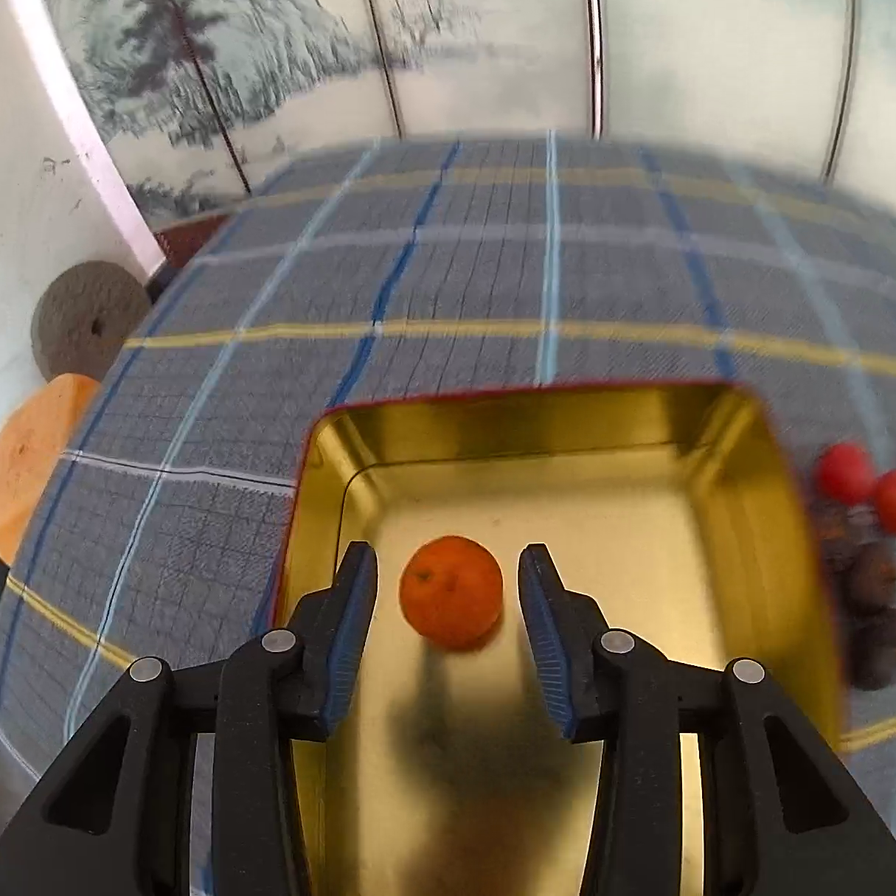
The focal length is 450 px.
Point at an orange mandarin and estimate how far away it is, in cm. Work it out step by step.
Position in the image: (452, 592)
Edges: (398, 594), (503, 594)
Size in the image = 503 − 398 = 105 px
Actual size ≈ 3.7 cm
Depth = focal length × actual size ÷ size in the image = 450 × 3.7 ÷ 105 = 15.9 cm
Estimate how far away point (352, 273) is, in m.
0.305
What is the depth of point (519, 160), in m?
0.388
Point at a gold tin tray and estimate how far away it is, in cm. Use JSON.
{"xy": [760, 528], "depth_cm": 14.3}
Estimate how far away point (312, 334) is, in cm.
27.3
